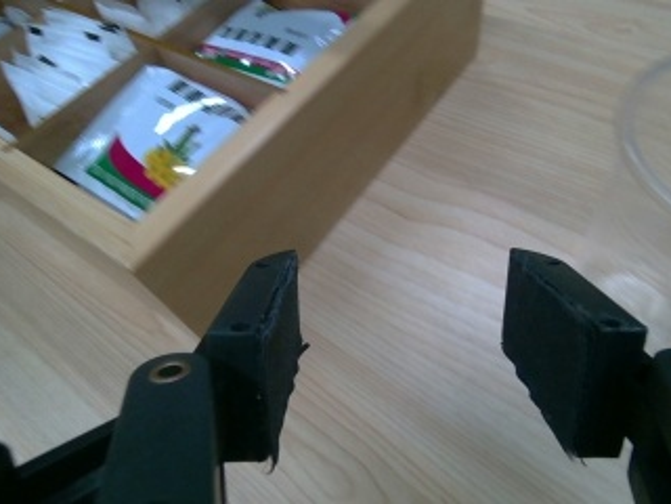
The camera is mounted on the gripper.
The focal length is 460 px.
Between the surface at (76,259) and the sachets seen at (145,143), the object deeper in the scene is the surface at (76,259).
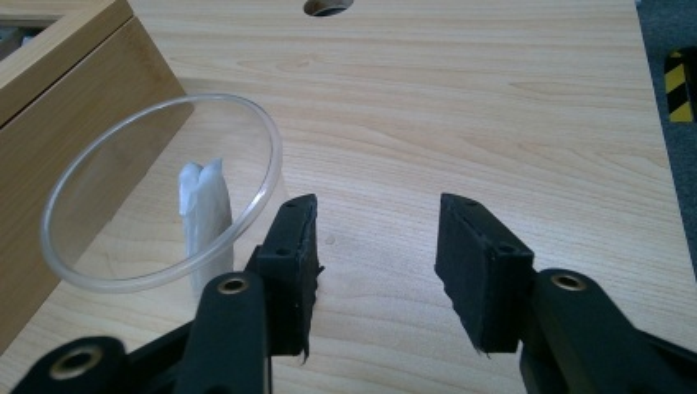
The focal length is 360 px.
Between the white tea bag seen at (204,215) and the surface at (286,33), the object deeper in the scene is the surface at (286,33).
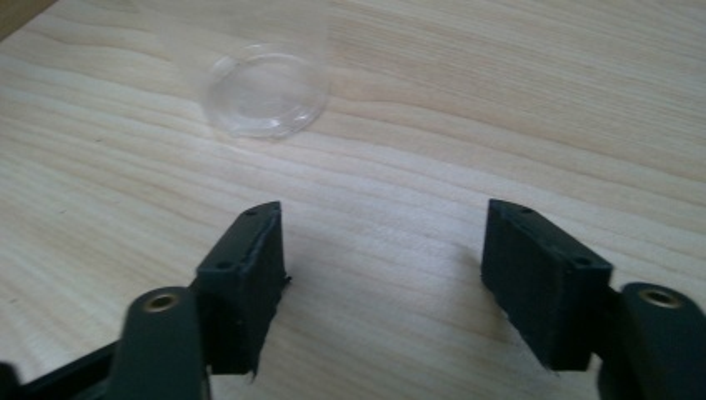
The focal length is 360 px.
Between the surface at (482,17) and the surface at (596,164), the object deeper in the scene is the surface at (482,17).
